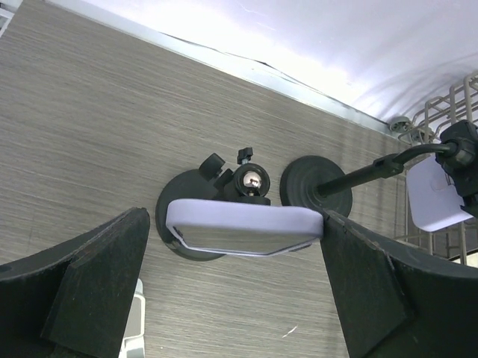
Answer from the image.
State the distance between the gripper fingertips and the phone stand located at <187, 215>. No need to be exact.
4 cm
